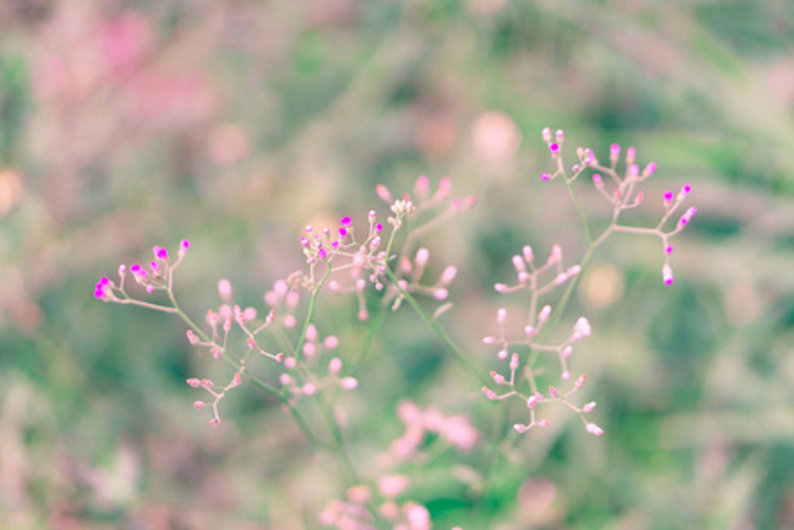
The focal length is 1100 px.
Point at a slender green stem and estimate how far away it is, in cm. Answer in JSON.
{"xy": [438, 331], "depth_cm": 24.5}
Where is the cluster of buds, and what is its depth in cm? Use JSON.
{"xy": [533, 341], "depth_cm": 35.9}
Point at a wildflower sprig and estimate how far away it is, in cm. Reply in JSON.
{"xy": [560, 274], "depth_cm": 28.1}
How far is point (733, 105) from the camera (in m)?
0.393
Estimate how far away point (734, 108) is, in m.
0.392
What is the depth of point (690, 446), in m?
0.377
